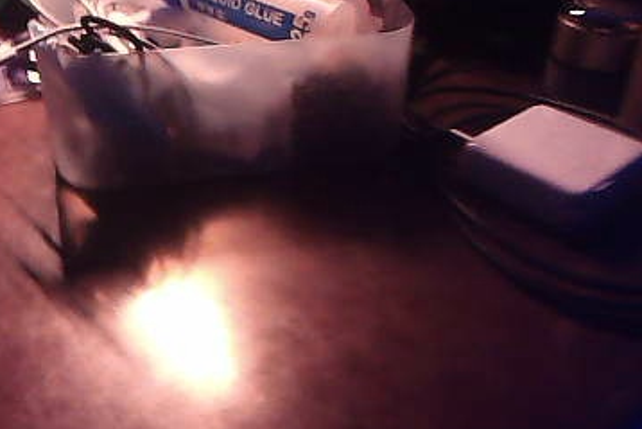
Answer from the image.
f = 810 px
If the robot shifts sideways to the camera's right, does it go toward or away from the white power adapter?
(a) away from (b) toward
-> (b) toward
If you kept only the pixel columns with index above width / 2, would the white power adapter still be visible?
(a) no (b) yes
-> (b) yes
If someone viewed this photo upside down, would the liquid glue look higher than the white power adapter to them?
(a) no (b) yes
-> (a) no
